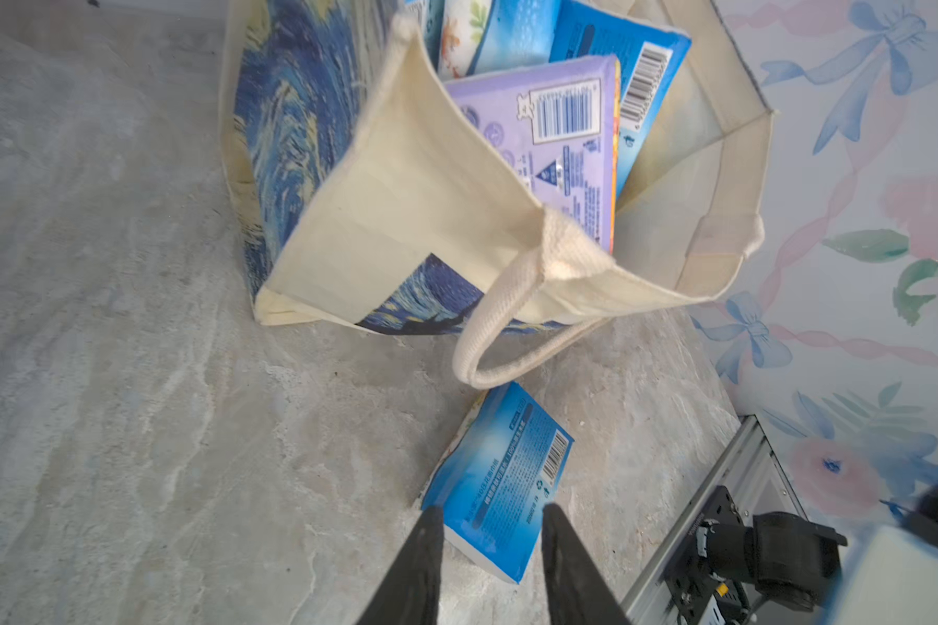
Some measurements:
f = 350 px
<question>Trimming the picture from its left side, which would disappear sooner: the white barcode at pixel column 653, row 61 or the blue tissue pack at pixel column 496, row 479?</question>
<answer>the blue tissue pack</answer>
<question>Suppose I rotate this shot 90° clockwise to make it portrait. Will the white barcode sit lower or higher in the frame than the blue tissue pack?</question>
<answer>lower</answer>
